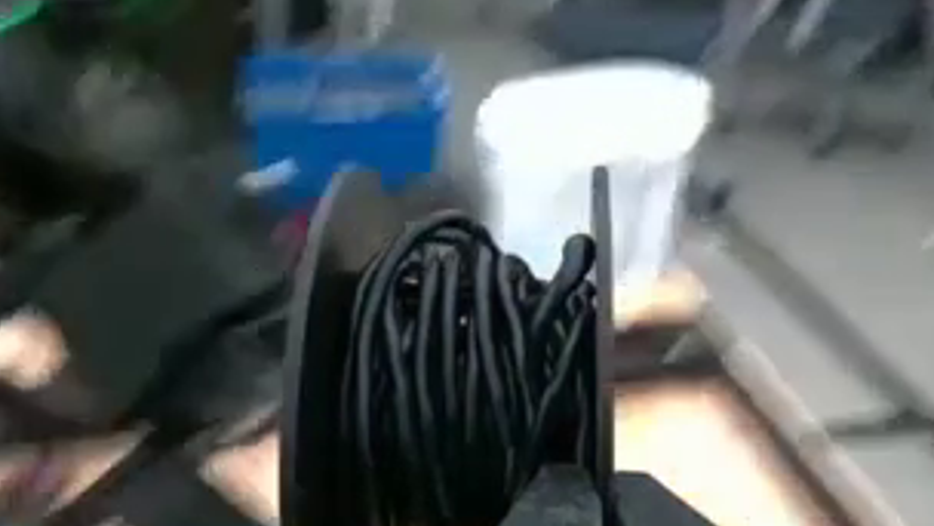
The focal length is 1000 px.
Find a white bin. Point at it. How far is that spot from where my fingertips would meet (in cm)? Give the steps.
Where the fingertips would meet: pixel (605, 507), depth ≈ 10.9 cm
White bin: pixel (603, 115), depth ≈ 189.0 cm
Forward = object depth − fingertip depth = 189.0 − 10.9 = 178.1 cm
Right of the fingertips ≈ 17.0 cm
Down from the fingertips ≈ -44.0 cm
Total distance = √(forward² + right² + down²) = √(178.1² + 17.0² + (-44.0)²) = 184.2 cm
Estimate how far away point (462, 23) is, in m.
4.91
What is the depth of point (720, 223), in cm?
304.1
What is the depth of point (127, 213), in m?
0.24
